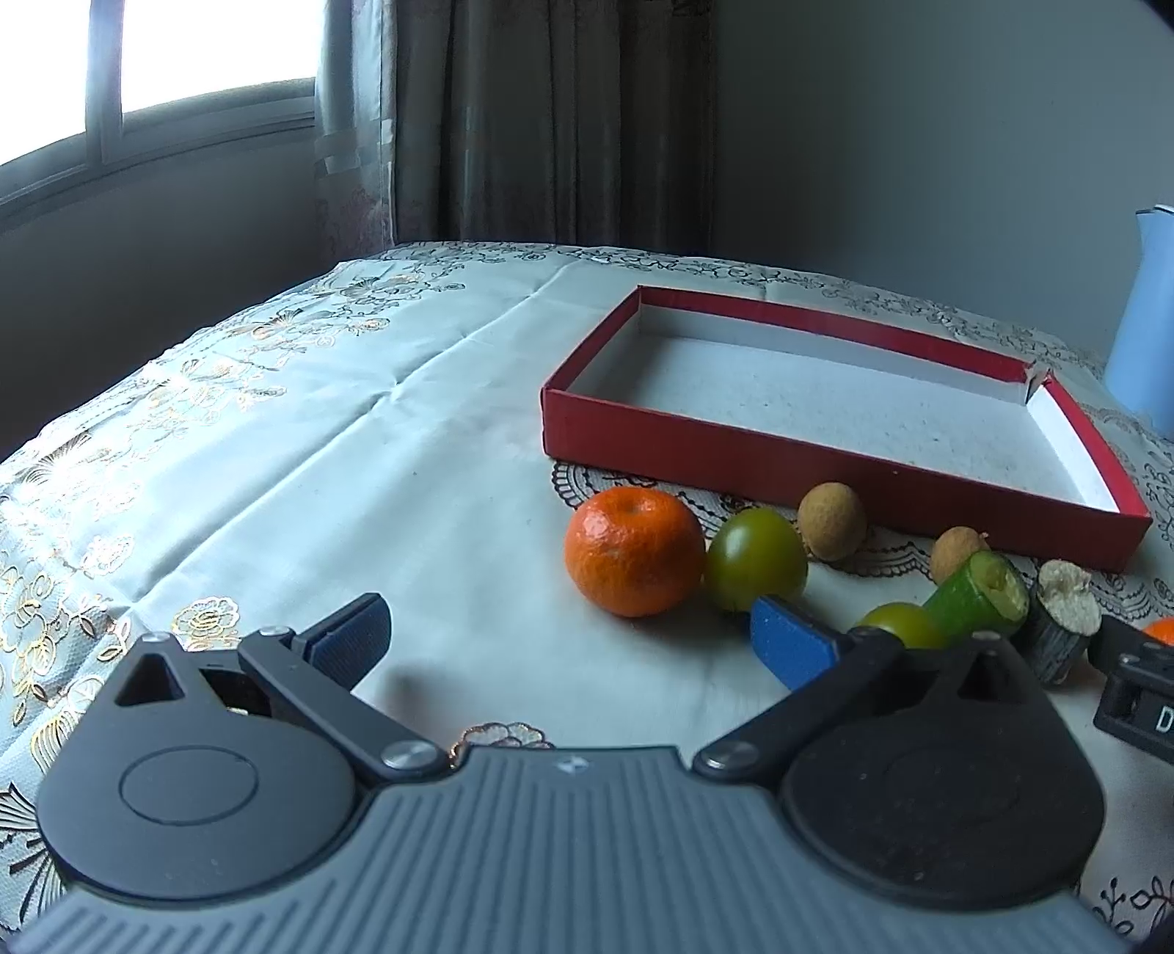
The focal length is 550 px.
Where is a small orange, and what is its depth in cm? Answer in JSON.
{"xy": [633, 548], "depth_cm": 15.9}
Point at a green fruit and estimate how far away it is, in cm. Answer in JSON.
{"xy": [756, 555], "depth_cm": 16.0}
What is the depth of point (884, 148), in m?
0.89
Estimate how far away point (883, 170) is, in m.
0.91
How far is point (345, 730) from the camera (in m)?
0.07
